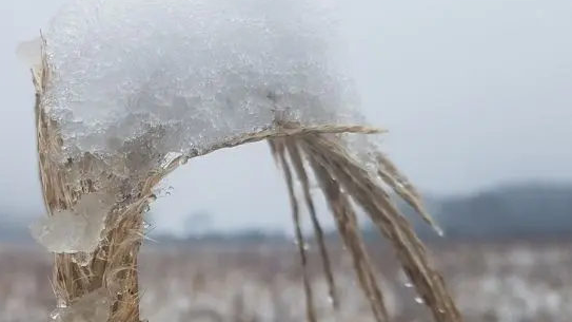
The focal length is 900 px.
Operator: How long is the clump of snow at (x=75, y=225) in actual size?
Robot: Approx. 1.1 cm
Operator: Estimate the camera's range to the clump of snow at (x=75, y=225).
Robot: Approx. 11.9 cm
